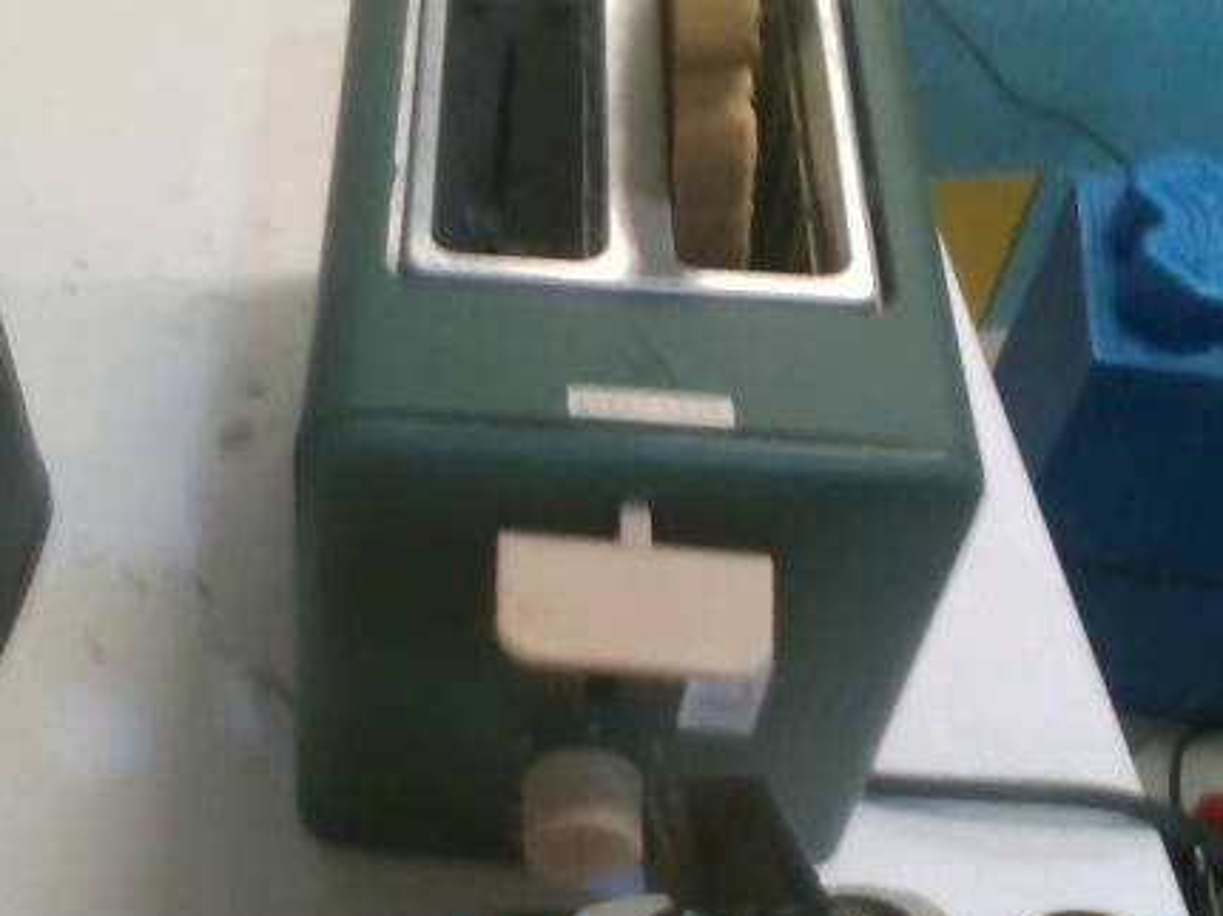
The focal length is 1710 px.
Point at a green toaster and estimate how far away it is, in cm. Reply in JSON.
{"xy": [638, 499], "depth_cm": 31.4}
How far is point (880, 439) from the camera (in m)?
0.310
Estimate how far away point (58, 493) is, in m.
0.497
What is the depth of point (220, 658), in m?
0.464
